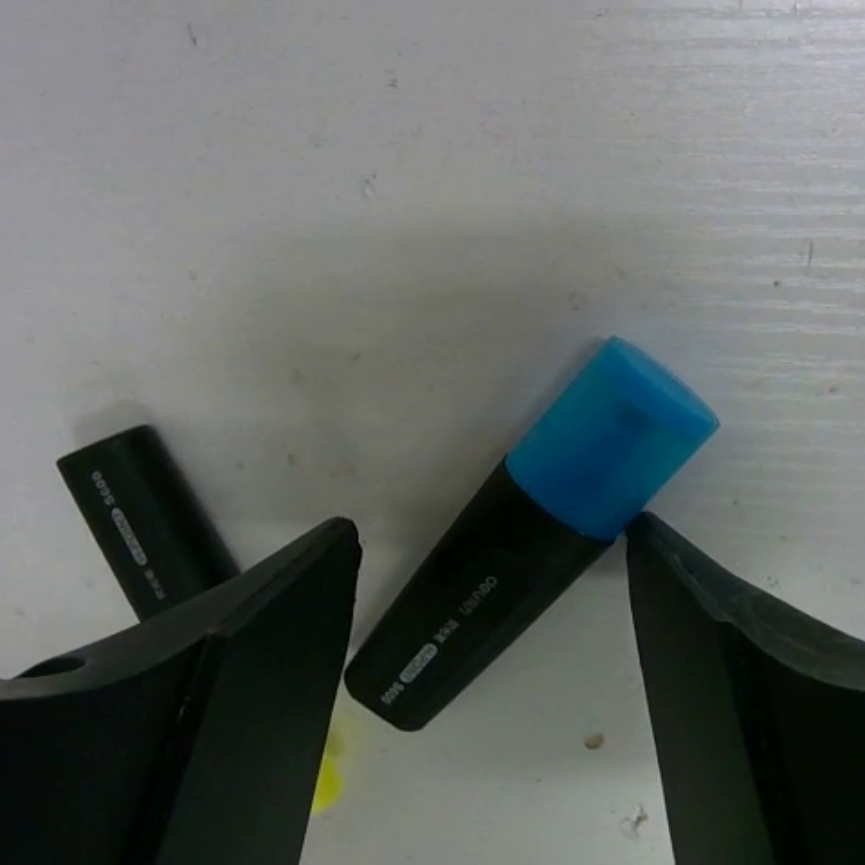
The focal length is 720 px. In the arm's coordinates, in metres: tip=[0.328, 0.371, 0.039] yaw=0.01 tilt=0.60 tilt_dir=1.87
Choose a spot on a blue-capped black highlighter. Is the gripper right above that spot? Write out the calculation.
Blue-capped black highlighter: pixel (532, 541)
Spot straight below the gripper: (492, 529)
Gap right in the picture: about 0.011 m
Gap up in the picture: about 0.003 m
Picture right, in the arm's axes = (cos(yaw), sin(yaw)) = (cos(0.01), sin(0.01)) = (1.000, 0.010)
Picture up, in the arm's axes = (-sin(yaw), cos(yaw)) = (-0.010, 1.000)
Move = gap right * picture right + gap up * picture up = 0.011 * (1.000, 0.010) + 0.003 * (-0.010, 1.000) = (0.011, 0.003) m
Goal = tip + move = (0.328, 0.371) + (0.011, 0.003) = (0.339, 0.374) m
Length of the move = sqrt(0.011^2 + 0.003^2) = 0.011 m
Lined up (within 0.02 m)? 0.011 < 0.02, so yes
